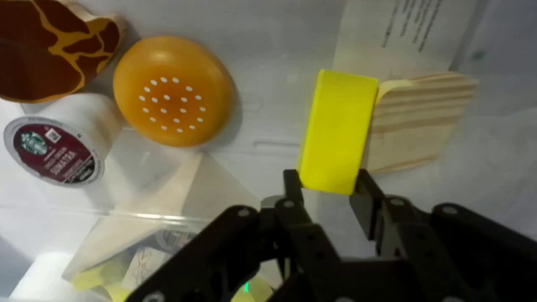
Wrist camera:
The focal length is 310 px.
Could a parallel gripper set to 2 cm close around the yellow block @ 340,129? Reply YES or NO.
NO
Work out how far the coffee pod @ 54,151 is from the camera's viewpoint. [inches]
6.8 in
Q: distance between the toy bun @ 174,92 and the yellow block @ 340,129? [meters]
0.095 m
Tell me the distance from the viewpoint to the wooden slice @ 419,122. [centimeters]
18.1 cm
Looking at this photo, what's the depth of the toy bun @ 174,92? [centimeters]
17.5 cm
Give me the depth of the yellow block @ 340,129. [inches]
6.0 in
